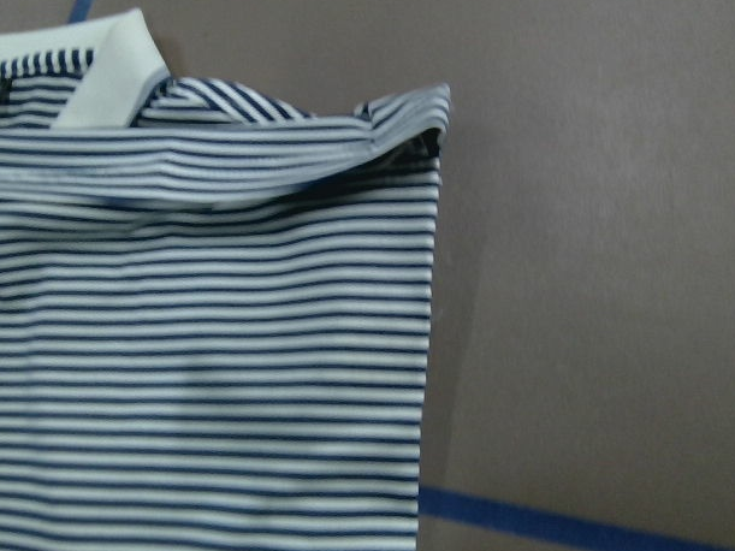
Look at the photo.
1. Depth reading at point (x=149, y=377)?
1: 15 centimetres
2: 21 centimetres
2
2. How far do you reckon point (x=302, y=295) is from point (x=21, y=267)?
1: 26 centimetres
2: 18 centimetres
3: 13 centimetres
3
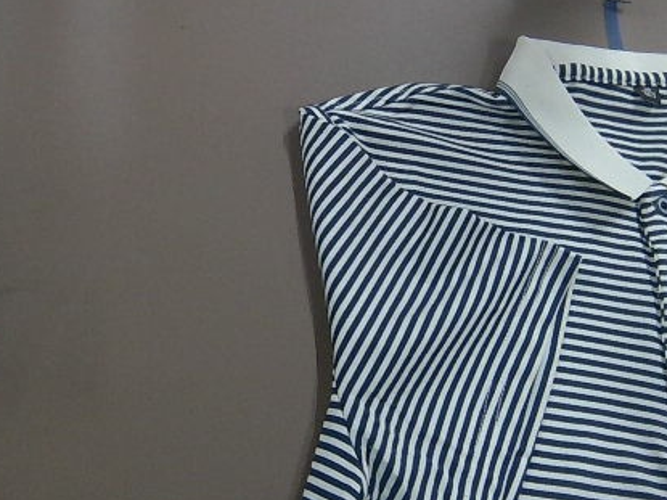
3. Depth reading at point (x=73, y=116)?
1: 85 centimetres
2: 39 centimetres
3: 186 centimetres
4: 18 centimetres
2
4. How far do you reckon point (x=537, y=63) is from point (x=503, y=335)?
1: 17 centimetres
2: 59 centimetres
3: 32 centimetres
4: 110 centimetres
1
